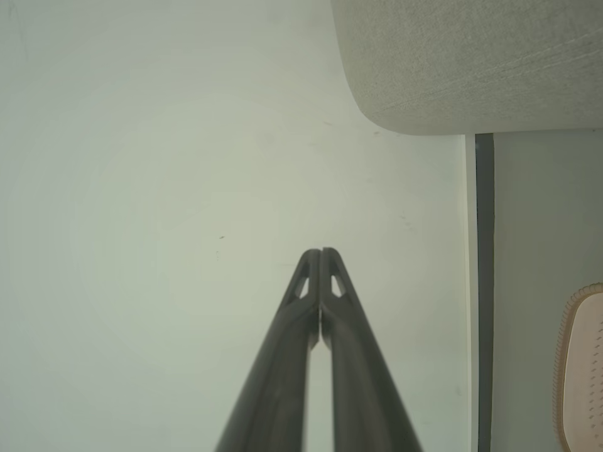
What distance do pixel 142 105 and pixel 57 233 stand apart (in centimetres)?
29.8

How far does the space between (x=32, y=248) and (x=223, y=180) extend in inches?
15.43

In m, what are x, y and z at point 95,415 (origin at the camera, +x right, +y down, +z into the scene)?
(-0.478, 0.440, 0.708)

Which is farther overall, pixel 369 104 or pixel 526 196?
pixel 526 196

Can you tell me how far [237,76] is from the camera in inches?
23.48

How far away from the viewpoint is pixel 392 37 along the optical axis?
0.279 meters

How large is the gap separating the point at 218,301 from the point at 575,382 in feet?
2.137

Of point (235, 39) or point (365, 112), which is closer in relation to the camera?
point (365, 112)

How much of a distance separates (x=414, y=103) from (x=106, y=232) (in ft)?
1.980

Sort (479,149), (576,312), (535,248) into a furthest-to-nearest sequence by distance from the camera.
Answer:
(479,149), (535,248), (576,312)

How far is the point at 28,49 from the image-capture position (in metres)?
0.561

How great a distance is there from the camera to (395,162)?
650 mm

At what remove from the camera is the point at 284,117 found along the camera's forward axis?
24.26 inches

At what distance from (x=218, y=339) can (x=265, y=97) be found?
0.520 meters

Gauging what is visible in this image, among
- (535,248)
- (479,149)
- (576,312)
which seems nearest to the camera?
(576,312)

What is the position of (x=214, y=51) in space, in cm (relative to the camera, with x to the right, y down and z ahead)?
(-15.3, -31.0, 58.5)

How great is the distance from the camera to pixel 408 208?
0.672 m

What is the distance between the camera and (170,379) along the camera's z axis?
70.4cm

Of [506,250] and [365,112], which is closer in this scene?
[365,112]

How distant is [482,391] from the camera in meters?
0.740

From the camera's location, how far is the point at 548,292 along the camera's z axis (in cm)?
52.1

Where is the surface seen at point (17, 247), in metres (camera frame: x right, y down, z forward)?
(-0.546, 0.041, 0.624)

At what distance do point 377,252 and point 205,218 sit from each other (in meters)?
0.375
